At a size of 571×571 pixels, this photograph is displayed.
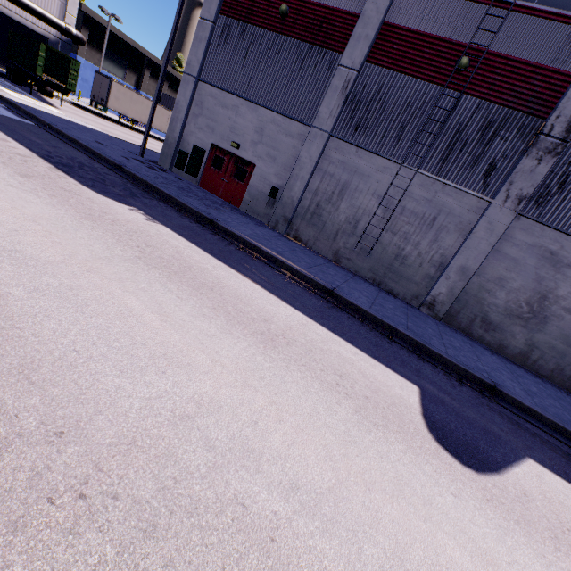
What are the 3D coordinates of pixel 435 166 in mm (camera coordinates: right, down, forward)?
(6006, -4759, 11406)

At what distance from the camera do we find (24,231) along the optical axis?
481 centimetres

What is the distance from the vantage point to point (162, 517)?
2.18 m

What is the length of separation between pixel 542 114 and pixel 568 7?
3287 millimetres

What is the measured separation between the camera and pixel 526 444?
19.6ft

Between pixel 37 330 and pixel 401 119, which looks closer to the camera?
pixel 37 330

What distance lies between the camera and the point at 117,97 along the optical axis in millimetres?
29906

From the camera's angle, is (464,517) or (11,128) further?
(11,128)

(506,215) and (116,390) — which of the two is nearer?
(116,390)

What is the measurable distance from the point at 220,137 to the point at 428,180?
10401mm

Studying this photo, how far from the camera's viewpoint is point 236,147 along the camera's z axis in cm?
1451

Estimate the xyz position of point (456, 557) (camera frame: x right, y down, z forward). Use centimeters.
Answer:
(177, 281, 296)

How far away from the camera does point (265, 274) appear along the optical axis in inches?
328

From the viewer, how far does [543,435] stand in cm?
677

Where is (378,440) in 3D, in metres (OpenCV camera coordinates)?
(1.32, 2.19, 4.05)

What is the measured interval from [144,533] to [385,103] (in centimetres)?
1441

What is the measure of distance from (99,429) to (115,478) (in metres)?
0.48

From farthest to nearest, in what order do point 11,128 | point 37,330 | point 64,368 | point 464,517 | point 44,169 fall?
point 11,128 > point 44,169 > point 464,517 > point 37,330 > point 64,368

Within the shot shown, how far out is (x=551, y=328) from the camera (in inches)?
421

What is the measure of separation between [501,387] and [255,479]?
25.8ft

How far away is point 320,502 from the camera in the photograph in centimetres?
284

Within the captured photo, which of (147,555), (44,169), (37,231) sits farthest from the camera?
(44,169)

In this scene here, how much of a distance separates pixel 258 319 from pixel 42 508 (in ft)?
13.1
